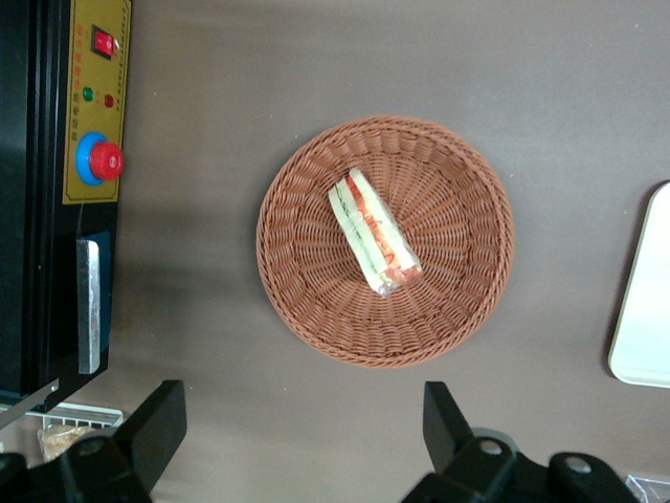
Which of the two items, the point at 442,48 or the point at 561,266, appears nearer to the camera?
the point at 442,48

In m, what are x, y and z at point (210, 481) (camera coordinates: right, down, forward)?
(-0.193, 0.342, 0.614)

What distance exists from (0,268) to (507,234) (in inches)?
20.60

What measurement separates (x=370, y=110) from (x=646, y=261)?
1.284ft

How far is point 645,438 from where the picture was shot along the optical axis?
55.6 cm

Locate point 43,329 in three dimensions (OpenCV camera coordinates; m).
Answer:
(-0.305, 0.075, 0.418)

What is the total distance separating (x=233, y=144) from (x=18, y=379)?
34.4 centimetres

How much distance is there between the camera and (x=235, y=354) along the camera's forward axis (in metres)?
0.568

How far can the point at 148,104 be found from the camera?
503 mm

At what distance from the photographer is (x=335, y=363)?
0.561 meters

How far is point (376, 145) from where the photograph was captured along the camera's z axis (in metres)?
0.469

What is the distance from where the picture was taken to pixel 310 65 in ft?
1.586

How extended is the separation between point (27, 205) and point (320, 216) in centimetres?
30.1

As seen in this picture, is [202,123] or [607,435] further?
[607,435]

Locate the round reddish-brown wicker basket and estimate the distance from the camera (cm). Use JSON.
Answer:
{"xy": [284, 262], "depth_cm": 50.6}

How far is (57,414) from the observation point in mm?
587

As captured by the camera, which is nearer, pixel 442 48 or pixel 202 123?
pixel 442 48

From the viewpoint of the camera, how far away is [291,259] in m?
0.516
